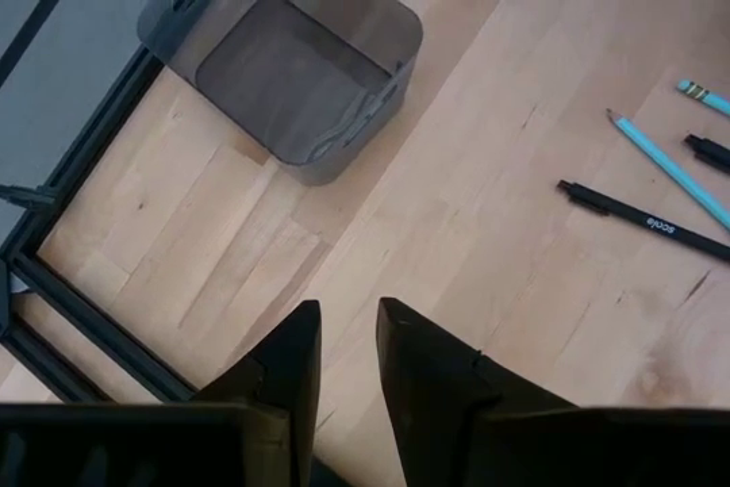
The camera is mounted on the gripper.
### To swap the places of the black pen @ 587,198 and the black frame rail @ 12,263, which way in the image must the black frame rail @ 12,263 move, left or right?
right

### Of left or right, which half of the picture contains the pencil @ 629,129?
right

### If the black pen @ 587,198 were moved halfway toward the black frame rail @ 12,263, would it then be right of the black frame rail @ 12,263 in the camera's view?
yes

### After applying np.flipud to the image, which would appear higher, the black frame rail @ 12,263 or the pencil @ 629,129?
the black frame rail

